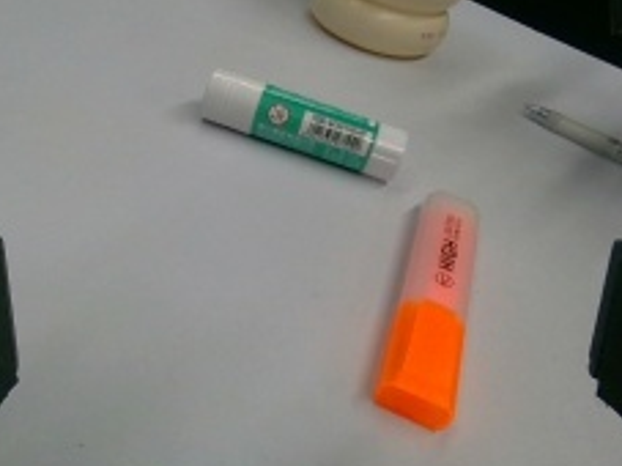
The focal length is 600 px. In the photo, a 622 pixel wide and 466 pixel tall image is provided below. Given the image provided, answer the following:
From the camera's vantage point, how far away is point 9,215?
20.7cm

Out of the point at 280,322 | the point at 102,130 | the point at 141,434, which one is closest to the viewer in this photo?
the point at 141,434

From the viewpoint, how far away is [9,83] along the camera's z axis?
266 mm

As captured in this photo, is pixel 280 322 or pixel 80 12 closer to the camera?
pixel 280 322

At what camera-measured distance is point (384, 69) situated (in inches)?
15.70

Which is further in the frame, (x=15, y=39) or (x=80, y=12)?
(x=80, y=12)

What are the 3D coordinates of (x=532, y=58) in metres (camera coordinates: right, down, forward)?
(0.178, -0.141, 0.499)

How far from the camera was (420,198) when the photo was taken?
0.30 meters

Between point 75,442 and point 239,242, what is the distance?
3.97 inches

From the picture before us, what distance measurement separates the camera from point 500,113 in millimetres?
400

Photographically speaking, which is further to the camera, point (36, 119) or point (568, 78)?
point (568, 78)

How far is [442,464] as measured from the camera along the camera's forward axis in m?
0.19

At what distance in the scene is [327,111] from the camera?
0.924 ft

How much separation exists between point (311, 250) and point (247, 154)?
0.07m

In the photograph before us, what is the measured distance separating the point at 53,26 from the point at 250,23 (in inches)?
5.22

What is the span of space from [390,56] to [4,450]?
35.3 centimetres

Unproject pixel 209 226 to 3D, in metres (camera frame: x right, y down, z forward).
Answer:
(-0.041, -0.003, 0.234)

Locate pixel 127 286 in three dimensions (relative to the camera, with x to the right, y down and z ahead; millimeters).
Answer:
(-63, 18, 200)

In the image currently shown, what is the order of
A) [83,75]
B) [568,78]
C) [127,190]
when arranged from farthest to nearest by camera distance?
[568,78], [83,75], [127,190]

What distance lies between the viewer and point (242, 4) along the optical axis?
0.42 m

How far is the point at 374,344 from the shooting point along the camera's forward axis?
0.21m

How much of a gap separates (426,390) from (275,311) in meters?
0.06

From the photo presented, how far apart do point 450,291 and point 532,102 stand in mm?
254
